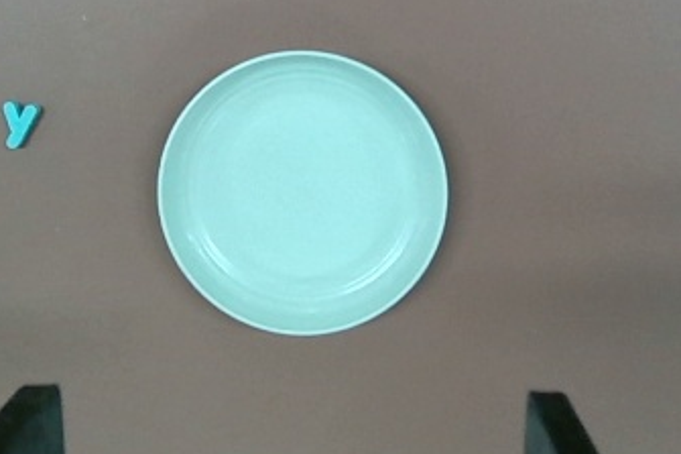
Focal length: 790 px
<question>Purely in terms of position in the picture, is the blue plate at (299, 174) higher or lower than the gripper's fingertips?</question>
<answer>higher</answer>
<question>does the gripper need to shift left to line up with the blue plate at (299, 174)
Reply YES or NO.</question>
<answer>YES</answer>
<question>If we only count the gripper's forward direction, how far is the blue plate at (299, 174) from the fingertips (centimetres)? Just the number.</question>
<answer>39.4</answer>
